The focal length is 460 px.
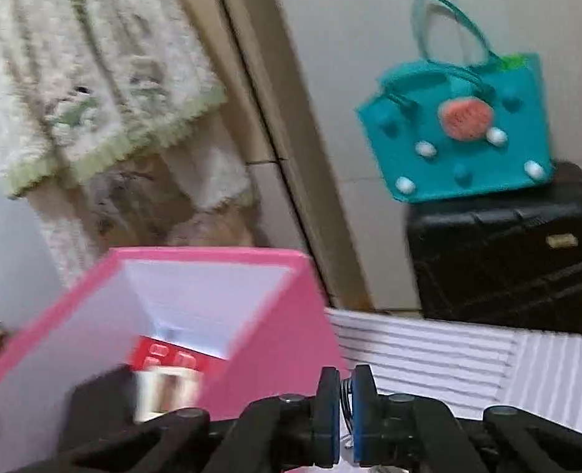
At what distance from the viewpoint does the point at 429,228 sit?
2.561 ft

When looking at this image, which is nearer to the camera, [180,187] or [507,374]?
[507,374]

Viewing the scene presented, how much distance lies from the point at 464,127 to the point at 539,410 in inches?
21.15

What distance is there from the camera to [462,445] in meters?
0.071

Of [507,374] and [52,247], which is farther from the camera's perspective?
[52,247]

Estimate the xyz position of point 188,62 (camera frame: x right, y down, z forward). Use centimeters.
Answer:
(-25.1, -41.6, 104.6)

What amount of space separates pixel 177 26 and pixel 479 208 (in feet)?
2.631

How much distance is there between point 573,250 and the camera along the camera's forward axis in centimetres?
68.5

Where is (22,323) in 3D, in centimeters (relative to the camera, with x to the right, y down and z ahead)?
(-94.1, 27.7, 140.9)

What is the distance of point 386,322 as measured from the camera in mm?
372

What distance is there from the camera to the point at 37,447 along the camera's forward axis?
313 millimetres

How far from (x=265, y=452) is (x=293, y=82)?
1251mm

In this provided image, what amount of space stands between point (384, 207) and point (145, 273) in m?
0.755

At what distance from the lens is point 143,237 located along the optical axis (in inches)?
62.61

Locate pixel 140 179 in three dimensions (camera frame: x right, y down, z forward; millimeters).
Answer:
(-491, -189, 1464)

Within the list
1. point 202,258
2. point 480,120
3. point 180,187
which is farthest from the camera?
point 180,187

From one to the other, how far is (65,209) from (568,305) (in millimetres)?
1061

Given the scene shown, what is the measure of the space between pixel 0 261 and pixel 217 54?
3.177ft

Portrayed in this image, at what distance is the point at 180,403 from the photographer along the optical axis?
31.2 cm

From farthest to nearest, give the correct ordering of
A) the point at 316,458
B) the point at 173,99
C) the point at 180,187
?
the point at 180,187 > the point at 173,99 > the point at 316,458

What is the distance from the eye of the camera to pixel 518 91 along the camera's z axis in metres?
0.648

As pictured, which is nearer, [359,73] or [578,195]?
[578,195]

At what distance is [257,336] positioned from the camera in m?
0.237
